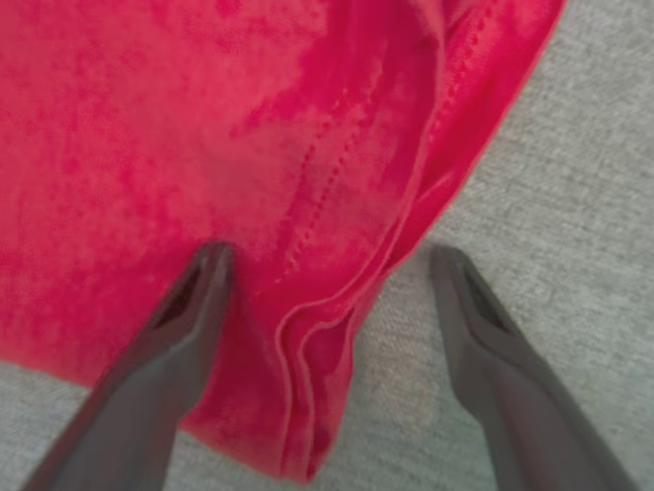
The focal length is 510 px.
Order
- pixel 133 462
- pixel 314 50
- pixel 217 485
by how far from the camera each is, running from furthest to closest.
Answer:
pixel 217 485 > pixel 314 50 > pixel 133 462

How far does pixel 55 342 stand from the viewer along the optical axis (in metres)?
0.102

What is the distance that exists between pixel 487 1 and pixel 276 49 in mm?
37

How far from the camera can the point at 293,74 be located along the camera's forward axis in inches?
3.48

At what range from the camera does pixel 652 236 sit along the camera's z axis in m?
0.095

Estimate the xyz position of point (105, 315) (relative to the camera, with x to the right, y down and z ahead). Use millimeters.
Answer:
(-43, 14, 100)

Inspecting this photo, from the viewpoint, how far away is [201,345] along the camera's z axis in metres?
0.083

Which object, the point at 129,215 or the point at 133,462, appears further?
the point at 129,215

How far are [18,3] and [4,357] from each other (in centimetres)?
7.0

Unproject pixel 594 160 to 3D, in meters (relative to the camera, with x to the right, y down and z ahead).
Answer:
(0.048, -0.015, 0.092)

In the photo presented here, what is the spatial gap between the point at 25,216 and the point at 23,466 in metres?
0.055

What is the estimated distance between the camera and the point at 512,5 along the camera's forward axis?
8.5 centimetres

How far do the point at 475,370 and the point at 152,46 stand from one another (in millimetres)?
78

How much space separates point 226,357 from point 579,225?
71 millimetres

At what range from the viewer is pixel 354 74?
0.087 m

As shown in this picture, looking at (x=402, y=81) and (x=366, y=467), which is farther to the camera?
(x=366, y=467)

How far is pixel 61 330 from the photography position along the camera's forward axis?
101 millimetres

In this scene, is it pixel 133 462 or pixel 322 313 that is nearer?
pixel 133 462

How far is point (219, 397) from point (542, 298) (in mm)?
65

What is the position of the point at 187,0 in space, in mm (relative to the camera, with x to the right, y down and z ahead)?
(-25, -43, 87)

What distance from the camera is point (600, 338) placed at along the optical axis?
9.9cm

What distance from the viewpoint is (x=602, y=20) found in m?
0.087

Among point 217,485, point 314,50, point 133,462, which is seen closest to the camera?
point 133,462
